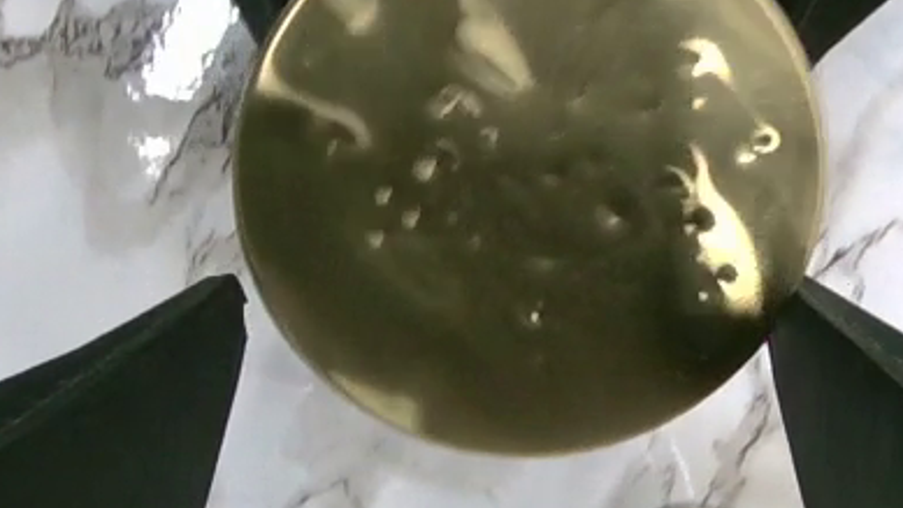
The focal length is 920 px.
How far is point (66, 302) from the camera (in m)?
0.196
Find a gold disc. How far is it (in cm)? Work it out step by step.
Location: (528, 156)
Opposite edges: (235, 164), (820, 164)
Size in the image = 820 − 235 = 585 px
True size ≈ 8.0 cm
Distance from the camera = focal length × true size ÷ size in the image = 920 × 8.0 ÷ 585 = 12.6 cm
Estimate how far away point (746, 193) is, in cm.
12.6
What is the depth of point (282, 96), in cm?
12.0
